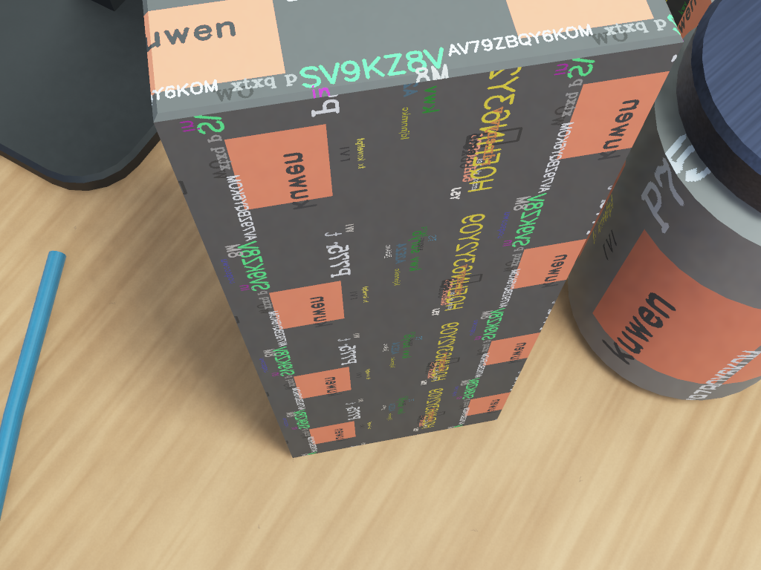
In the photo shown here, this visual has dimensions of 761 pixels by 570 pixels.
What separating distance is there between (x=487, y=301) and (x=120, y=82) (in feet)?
0.751

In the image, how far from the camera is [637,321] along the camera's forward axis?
0.265 metres

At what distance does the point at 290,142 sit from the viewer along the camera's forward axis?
121 mm

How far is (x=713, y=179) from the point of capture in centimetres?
20.3

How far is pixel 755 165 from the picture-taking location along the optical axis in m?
0.188

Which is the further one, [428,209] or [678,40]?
[428,209]

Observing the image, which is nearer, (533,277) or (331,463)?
(533,277)

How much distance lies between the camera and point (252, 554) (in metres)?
0.279

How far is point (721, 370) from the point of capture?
0.267m

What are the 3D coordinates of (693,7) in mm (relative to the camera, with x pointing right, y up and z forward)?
(117, 104, 304)

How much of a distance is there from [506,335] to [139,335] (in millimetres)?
158

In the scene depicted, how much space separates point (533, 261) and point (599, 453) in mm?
143

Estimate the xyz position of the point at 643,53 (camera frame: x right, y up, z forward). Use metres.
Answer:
(0.038, 0.033, 0.117)

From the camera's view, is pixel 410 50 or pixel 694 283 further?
pixel 694 283

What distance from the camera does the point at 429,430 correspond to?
29.3 centimetres

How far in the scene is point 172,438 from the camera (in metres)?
0.296

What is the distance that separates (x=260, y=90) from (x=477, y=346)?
0.124 metres

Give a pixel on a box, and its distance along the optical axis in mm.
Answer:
(397, 186), 138 mm
